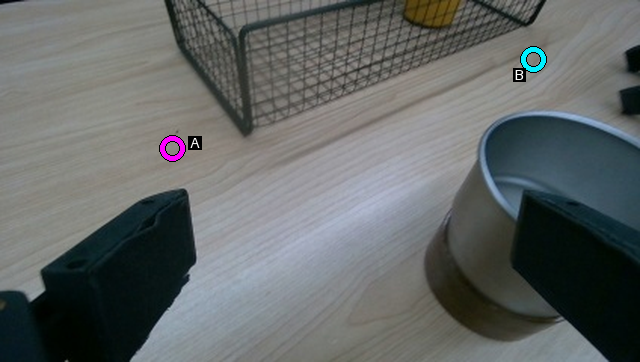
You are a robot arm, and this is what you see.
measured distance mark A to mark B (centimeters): 36
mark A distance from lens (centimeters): 23
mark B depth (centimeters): 34
